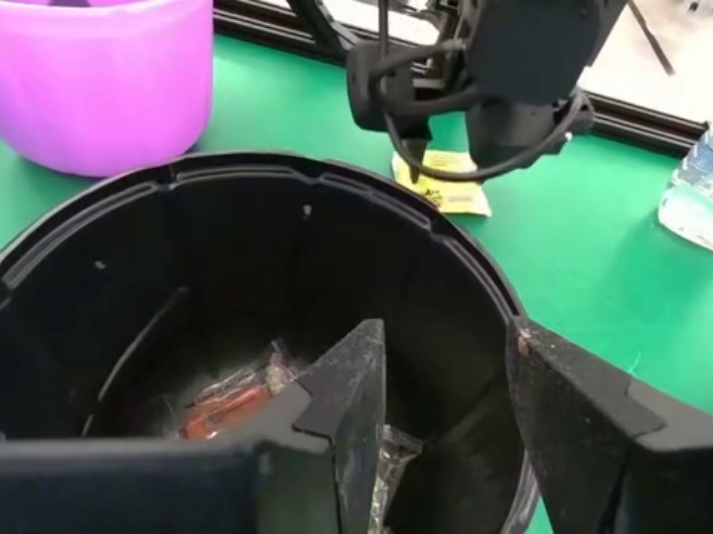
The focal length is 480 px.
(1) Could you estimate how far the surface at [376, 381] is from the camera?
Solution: The z-distance from the camera to the surface at [376, 381] is 8.6 cm.
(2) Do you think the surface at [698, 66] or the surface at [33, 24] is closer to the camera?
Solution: Between the surface at [698, 66] and the surface at [33, 24], the one that comes first in depth is the surface at [33, 24].
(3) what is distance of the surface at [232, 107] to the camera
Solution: Seen from the camera, the surface at [232, 107] lies at a depth of 44.8 cm.
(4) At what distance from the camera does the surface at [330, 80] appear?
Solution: In this image, the depth of the surface at [330, 80] is roughly 50.4 cm.
